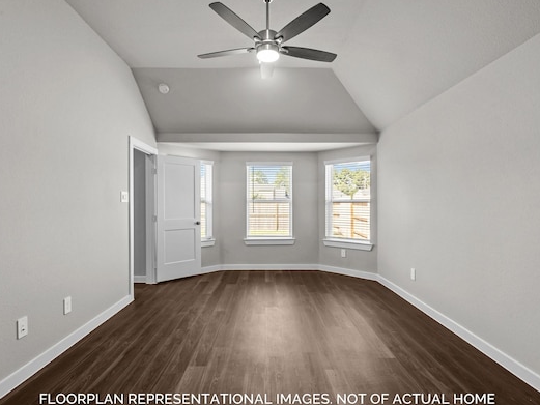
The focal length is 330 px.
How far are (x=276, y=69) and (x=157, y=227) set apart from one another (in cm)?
279

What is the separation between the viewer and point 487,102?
8.36 ft

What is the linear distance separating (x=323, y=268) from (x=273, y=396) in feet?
12.7

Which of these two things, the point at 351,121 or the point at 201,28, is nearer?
the point at 201,28

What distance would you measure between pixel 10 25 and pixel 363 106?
12.7 feet

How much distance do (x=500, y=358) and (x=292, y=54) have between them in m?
2.88

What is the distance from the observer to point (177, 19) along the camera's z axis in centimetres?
302

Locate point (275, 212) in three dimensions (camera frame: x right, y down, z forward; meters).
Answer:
(0.09, 0.18, 5.87)

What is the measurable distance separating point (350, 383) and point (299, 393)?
37cm

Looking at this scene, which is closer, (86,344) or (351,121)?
(86,344)

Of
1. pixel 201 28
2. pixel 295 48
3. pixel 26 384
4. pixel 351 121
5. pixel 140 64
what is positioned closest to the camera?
pixel 26 384

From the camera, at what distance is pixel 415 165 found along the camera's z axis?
3.82 m

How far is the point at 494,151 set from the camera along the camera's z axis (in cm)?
250

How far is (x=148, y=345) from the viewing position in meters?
2.76

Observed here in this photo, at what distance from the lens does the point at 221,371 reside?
7.66 feet

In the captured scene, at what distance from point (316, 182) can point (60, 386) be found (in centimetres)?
455

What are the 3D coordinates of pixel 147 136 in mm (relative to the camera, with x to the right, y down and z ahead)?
(-1710, -930, 4544)

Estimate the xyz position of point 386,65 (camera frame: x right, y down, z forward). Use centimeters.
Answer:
(123, -145, 345)

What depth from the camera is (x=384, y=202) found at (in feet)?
15.7

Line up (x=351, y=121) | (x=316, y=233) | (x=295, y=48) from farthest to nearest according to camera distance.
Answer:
(x=316, y=233) > (x=351, y=121) > (x=295, y=48)

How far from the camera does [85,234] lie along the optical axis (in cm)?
298

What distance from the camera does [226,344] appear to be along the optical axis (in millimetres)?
2779
